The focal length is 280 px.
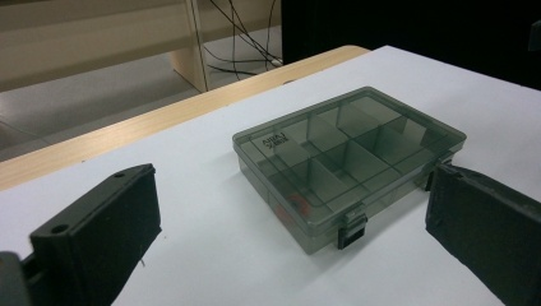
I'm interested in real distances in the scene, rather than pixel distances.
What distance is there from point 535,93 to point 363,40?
0.929 metres

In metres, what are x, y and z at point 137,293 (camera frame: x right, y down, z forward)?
(-0.101, 0.106, 0.207)

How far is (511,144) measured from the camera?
13.31 inches

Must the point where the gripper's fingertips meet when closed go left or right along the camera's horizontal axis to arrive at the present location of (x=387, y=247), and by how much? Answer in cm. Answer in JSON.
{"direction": "right", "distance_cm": 9.0}

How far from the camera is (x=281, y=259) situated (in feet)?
0.749

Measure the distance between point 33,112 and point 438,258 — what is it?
2178 millimetres

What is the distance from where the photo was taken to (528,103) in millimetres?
411

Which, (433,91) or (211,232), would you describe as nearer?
(211,232)

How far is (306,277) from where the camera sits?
21.6 centimetres

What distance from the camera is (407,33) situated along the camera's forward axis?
104.8 centimetres

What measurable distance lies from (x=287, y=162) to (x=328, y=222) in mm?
70

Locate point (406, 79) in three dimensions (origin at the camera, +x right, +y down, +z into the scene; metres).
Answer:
(0.238, -0.129, 0.483)

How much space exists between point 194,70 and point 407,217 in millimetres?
1770

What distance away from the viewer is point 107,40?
1347 millimetres

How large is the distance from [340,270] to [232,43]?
2.468 metres

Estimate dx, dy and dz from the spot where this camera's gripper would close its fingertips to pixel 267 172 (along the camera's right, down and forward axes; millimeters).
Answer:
(-12, 11, 140)

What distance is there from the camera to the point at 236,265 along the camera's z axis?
0.736 ft

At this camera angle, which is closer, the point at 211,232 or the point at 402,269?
the point at 402,269

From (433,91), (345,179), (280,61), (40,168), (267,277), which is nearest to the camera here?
(267,277)

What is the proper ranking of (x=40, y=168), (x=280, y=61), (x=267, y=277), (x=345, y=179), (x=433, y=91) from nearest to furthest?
(x=267, y=277)
(x=345, y=179)
(x=40, y=168)
(x=433, y=91)
(x=280, y=61)

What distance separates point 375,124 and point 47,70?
60.24 inches

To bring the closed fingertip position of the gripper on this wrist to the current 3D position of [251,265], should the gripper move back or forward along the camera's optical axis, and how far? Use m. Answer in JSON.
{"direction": "forward", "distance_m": 0.111}

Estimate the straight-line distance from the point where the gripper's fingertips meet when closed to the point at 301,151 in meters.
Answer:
0.157

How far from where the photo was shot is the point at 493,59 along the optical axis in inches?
31.06

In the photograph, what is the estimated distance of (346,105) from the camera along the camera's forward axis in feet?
1.120

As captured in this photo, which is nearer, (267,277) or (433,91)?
(267,277)

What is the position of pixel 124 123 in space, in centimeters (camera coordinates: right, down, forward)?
(-22.7, -4.7, 42.9)
